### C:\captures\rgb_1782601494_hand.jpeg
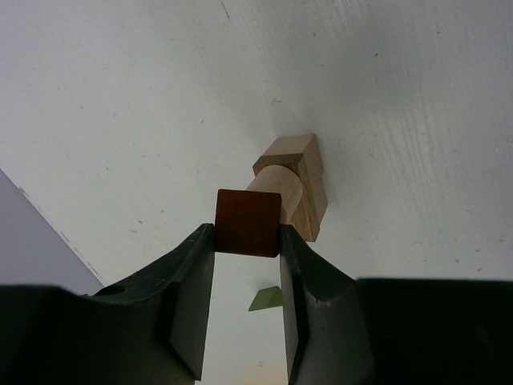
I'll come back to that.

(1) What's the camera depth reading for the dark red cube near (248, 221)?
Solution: Depth: 13.8 cm.
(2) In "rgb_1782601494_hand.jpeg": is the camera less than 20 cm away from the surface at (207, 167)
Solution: nope
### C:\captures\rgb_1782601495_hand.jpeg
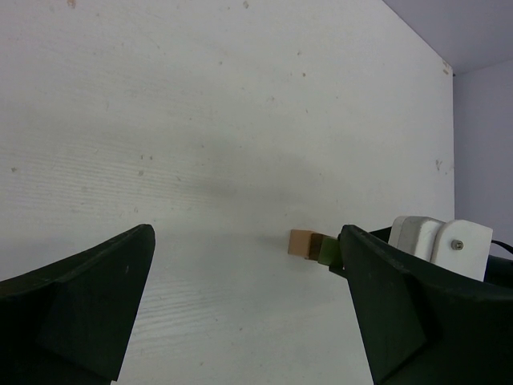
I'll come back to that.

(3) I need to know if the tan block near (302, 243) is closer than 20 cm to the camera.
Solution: nope
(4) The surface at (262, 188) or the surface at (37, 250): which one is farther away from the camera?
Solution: Probably the surface at (262, 188).
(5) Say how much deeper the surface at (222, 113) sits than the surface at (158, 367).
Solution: About 5.5 cm further away.
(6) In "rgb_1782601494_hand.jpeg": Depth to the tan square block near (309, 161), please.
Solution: Roughly 19.5 cm from the viewpoint.
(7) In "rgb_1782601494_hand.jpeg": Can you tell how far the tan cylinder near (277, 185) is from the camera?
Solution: I'd say 16.5 cm.
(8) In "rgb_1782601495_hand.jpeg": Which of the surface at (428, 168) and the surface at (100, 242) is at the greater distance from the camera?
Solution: The surface at (428, 168) lies farther out.
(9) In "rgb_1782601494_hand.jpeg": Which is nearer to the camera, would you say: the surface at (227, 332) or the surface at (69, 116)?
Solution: The surface at (69, 116) sits closer.
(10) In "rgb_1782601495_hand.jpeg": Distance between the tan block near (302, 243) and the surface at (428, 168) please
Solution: Straight line: 42.5 cm.
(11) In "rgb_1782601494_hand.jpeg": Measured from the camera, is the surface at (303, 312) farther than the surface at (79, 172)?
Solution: nope
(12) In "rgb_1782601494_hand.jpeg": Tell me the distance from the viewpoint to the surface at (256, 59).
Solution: Maybe 19.8 cm.
